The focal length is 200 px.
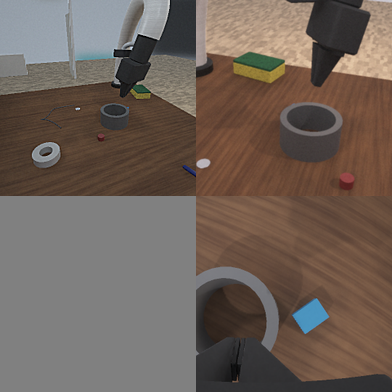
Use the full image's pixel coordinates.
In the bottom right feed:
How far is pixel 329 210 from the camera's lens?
220 millimetres

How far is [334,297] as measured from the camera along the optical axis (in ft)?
0.704

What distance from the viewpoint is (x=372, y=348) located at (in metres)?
0.215

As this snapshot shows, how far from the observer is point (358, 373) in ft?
0.695

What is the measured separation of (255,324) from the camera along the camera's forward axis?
0.207 meters

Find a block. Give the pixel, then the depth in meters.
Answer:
[310, 316], 0.194 meters

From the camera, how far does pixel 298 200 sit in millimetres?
219

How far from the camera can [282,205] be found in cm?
21.7

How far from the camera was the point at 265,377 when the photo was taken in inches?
2.43
